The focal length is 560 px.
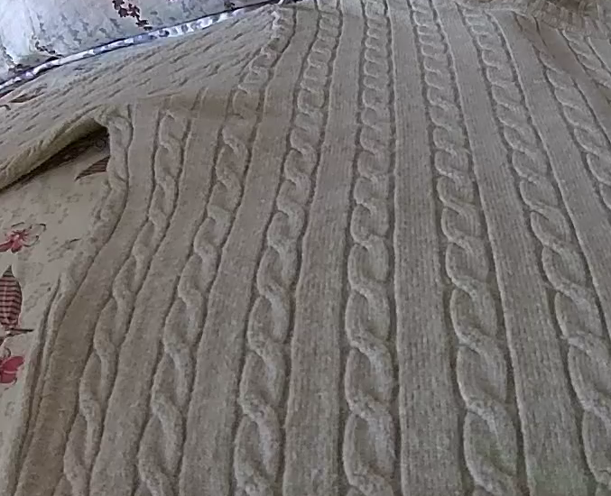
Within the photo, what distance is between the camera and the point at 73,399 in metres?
0.15

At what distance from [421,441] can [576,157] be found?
0.13 meters

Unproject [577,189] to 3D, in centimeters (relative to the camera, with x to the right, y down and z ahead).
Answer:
(9.1, -2.3, 17.3)

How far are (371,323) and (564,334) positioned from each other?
0.169 feet

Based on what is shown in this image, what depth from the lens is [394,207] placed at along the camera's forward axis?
17.9 cm

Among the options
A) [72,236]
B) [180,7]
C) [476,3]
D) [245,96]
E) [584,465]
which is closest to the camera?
[584,465]

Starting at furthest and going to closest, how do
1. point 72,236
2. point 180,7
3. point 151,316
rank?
point 180,7, point 72,236, point 151,316

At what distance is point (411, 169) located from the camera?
19.4 cm

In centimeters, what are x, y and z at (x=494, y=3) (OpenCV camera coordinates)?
(10.4, -15.7, 30.6)

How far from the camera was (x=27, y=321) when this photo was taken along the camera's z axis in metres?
0.18

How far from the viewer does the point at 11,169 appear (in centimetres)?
26.7

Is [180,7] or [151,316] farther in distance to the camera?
[180,7]

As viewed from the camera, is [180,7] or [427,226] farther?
[180,7]

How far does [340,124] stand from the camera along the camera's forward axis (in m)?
0.23

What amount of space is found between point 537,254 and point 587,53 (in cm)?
17.7

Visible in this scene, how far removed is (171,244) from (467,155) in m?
0.11

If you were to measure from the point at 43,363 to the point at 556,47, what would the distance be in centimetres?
28.2

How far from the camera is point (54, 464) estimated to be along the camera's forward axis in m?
0.13

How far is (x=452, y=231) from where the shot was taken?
16.6cm

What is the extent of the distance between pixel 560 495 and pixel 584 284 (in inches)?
2.54

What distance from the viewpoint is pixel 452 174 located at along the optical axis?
0.19 metres

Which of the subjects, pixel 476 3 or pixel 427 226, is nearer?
pixel 427 226

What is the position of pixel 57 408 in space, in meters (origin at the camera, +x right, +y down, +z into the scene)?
(-0.075, 0.042, 0.147)
